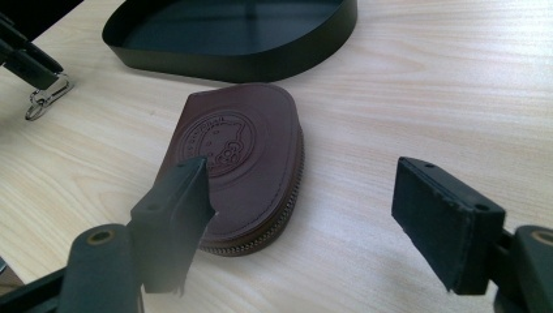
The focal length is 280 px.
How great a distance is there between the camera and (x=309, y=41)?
20.8 centimetres

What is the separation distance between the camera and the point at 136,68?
30.9 centimetres

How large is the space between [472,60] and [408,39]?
0.155 feet

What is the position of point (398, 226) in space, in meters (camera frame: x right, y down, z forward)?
(0.061, 0.035, 0.141)

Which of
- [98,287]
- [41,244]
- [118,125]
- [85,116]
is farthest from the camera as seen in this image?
[85,116]

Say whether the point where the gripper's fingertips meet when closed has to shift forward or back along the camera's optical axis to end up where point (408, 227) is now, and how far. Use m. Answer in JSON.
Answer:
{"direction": "back", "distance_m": 0.022}

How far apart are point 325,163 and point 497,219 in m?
0.11

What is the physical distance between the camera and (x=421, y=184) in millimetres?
81

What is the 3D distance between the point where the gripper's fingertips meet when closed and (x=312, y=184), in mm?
58

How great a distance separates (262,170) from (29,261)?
0.18 m

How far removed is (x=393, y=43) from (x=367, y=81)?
0.04 meters

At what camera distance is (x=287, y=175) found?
14.8cm

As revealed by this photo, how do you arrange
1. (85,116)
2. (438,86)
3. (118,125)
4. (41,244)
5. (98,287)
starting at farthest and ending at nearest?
1. (85,116)
2. (118,125)
3. (41,244)
4. (438,86)
5. (98,287)

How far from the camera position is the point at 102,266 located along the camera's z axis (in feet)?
0.18

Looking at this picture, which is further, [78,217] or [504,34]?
[78,217]

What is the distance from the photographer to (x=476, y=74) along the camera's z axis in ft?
0.58

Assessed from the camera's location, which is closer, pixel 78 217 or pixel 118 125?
pixel 78 217

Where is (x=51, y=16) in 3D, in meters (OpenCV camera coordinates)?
(-0.460, -0.287, 0.577)

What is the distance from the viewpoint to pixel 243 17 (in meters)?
0.30

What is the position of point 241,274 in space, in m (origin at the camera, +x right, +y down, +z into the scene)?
(-0.018, 0.063, 0.150)

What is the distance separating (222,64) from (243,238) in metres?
0.15

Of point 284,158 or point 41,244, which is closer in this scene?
point 284,158

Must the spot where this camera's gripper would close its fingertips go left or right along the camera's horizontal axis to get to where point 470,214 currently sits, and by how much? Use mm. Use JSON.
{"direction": "right", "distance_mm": 35}

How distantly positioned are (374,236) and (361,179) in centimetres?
3.3

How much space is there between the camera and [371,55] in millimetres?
213

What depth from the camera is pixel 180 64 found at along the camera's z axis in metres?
0.26

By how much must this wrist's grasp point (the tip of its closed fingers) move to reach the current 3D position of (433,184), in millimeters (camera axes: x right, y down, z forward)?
(34, 1, -35)
